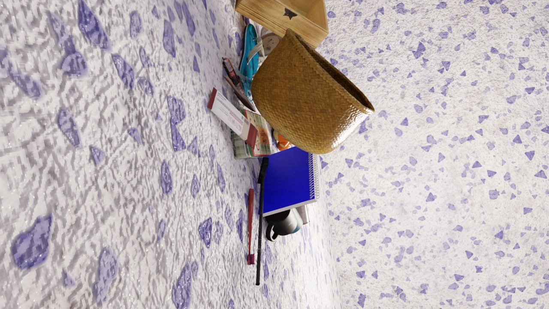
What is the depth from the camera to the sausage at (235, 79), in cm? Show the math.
Edges: (224, 57), (243, 94)
Physical span across the line of sight: about 10.1 cm
Span in the image = sqrt((243 - 224)^2 + (94 - 57)^2) = 42 px
Focal length: about 390 px
Distance from the camera = focal length * physical span / span in the image = 390 * 10.1 / 42 = 93.8 cm
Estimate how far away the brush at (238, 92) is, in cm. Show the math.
Edges: (223, 76), (254, 111)
Physical span across the line of sight: about 11.5 cm
Span in the image = sqrt((254 - 223)^2 + (111 - 76)^2) = 47 px
Distance from the camera = focal length * physical span / span in the image = 390 * 11.5 / 47 = 95.4 cm
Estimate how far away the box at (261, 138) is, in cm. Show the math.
Edges: (245, 109), (245, 158)
Physical span across the line of sight: about 12.4 cm
Span in the image = 158 - 109 = 49 px
Distance from the camera = focal length * physical span / span in the image = 390 * 12.4 / 49 = 98.7 cm
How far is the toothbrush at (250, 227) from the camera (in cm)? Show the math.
Edges: (251, 188), (250, 265)
Physical span across the line of sight: about 18.1 cm
Span in the image = sqrt((251 - 250)^2 + (265 - 188)^2) = 77 px
Distance from the camera = focal length * physical span / span in the image = 390 * 18.1 / 77 = 91.7 cm
